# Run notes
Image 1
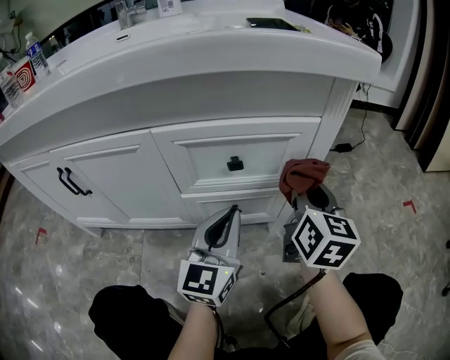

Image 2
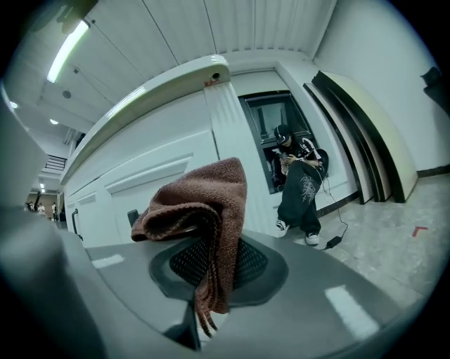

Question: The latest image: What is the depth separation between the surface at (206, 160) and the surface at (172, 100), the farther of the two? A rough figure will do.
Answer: Around 1 inch, I think.

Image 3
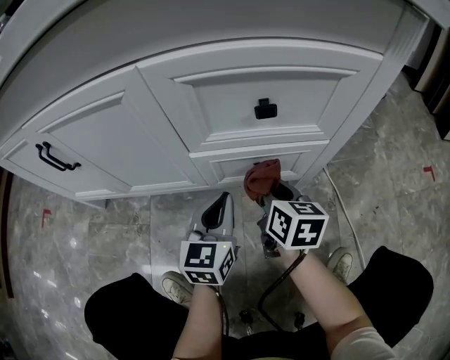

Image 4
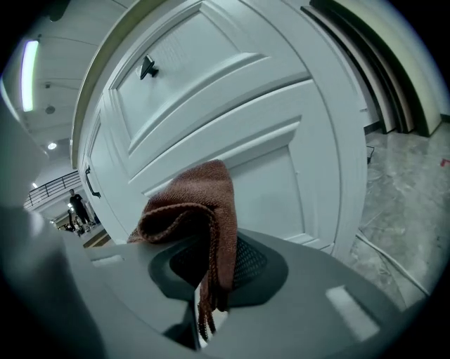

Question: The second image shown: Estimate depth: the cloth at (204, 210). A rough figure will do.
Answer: 3 inches from the camera.

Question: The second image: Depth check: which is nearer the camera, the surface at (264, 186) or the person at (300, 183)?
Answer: The surface at (264, 186), I think.

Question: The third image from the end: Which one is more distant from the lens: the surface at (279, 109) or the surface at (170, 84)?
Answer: That's the surface at (279, 109).

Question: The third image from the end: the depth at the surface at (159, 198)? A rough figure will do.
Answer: The depth is 4 inches.

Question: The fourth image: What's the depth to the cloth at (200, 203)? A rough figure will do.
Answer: 3 inches, roughly.

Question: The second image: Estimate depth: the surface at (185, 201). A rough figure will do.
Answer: It's 3 inches away.

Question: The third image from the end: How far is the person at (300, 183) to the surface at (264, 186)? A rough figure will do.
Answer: Straight line: 28 inches.

